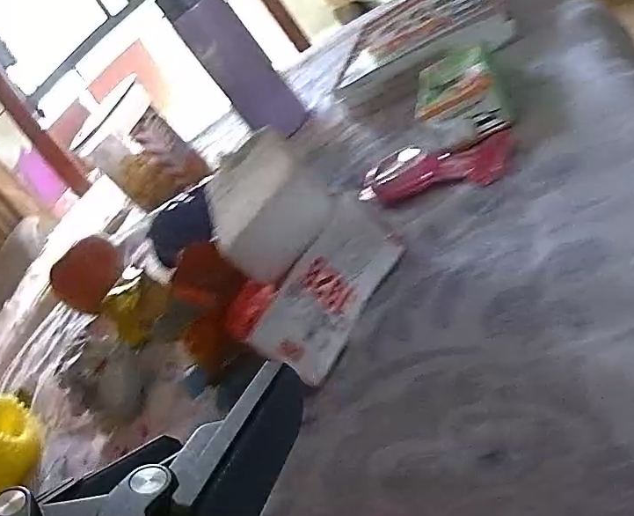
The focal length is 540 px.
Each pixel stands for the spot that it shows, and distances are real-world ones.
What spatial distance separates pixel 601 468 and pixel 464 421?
54 mm

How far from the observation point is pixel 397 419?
0.660 feet

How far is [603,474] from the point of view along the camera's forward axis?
131mm

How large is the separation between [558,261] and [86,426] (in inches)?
14.84

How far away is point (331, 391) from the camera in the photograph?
0.774ft

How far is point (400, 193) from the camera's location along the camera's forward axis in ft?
0.975

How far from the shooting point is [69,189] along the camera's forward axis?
7.331 feet

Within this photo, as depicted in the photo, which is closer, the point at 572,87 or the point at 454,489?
the point at 454,489

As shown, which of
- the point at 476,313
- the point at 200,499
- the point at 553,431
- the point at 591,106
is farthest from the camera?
the point at 591,106

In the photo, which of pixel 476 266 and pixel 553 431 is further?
pixel 476 266

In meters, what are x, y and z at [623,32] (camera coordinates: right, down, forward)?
(0.191, -0.148, 0.289)

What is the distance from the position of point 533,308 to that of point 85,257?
1.657 ft

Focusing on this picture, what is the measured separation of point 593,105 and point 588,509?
0.645ft

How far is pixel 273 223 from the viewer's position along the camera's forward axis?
0.235 meters

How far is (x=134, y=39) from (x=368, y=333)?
3318 millimetres

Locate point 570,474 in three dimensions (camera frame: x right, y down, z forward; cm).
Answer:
(7.0, 6.6, 13.9)

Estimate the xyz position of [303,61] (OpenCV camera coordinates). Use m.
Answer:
(-0.027, -0.262, 0.708)

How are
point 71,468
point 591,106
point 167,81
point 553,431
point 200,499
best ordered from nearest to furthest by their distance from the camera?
1. point 200,499
2. point 553,431
3. point 591,106
4. point 71,468
5. point 167,81

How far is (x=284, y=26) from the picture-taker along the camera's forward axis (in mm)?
2386

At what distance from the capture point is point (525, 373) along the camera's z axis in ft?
0.570

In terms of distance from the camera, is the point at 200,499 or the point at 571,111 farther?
the point at 571,111

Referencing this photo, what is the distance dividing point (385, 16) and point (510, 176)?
1.169ft

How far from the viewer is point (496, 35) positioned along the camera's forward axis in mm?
364
